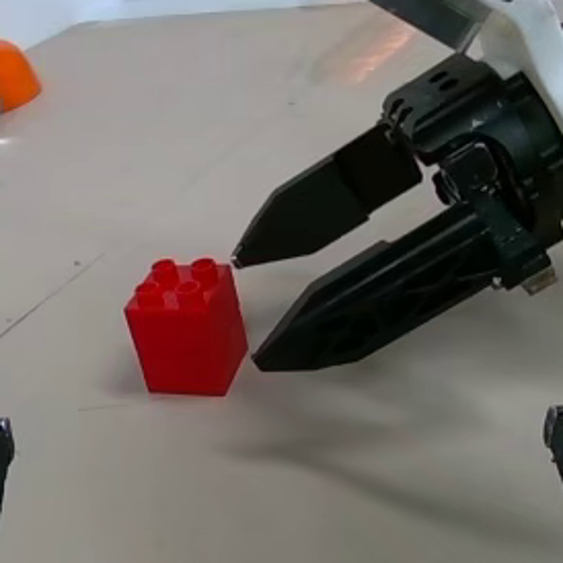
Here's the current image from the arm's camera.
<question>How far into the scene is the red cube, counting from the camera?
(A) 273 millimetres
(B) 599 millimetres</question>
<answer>(A)</answer>
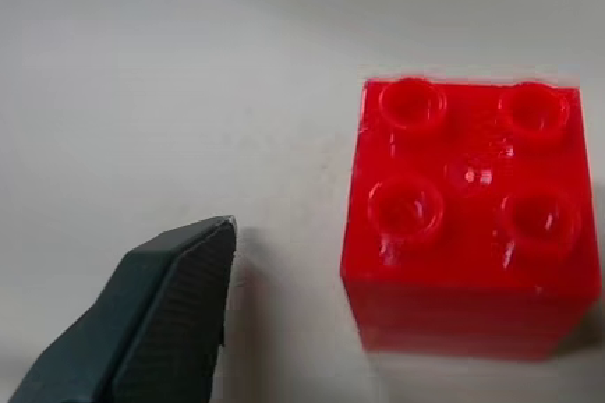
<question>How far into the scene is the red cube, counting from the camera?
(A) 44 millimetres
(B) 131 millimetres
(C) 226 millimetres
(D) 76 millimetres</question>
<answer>(D)</answer>
